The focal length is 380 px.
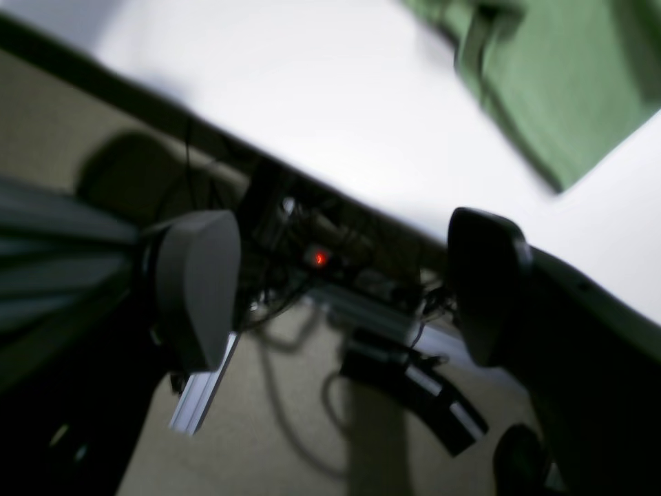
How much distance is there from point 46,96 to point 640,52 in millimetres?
1165

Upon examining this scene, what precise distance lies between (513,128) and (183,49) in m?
0.163

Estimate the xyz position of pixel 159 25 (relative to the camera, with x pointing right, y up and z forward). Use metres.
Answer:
(-0.080, 0.104, 0.178)

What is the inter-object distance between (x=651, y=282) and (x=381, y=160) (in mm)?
145

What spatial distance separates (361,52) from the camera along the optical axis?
0.599ft

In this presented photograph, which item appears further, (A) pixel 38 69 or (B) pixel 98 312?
(A) pixel 38 69

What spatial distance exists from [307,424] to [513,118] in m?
0.930

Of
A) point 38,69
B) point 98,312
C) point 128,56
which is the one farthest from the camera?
point 38,69

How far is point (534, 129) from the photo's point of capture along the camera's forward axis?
184mm

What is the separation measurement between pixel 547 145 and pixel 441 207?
0.200 feet

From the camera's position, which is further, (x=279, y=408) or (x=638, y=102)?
(x=279, y=408)

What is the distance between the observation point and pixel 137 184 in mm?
955

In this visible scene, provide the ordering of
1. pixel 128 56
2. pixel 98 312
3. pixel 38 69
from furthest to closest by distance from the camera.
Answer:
pixel 38 69
pixel 128 56
pixel 98 312

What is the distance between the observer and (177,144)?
948mm

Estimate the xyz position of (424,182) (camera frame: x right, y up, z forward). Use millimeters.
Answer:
(46, 32, 183)

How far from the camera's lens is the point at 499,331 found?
0.272ft

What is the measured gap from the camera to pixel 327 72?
18.2 centimetres

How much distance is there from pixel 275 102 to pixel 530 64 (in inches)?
5.09

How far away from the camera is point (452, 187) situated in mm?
183

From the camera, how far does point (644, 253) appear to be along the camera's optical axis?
0.594 feet

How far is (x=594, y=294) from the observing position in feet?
0.225

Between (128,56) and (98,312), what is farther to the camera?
(128,56)

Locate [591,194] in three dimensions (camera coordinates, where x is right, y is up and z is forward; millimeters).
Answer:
(129, 26, 183)
